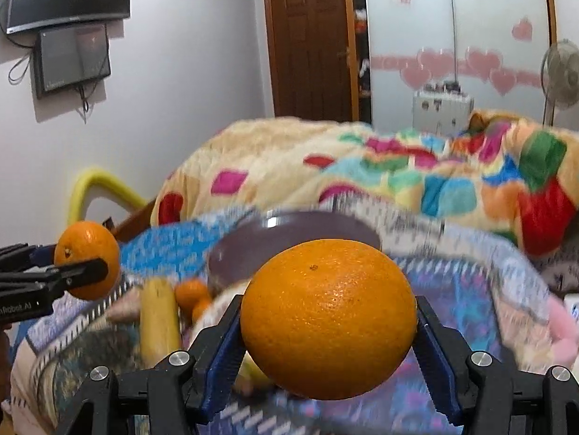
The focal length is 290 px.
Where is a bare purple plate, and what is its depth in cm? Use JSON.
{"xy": [261, 237], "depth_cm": 37.1}
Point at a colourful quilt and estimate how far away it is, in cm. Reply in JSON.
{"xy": [520, 180], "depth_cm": 55.2}
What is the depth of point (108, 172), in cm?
111.9
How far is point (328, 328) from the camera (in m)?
0.082
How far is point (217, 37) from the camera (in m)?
1.793
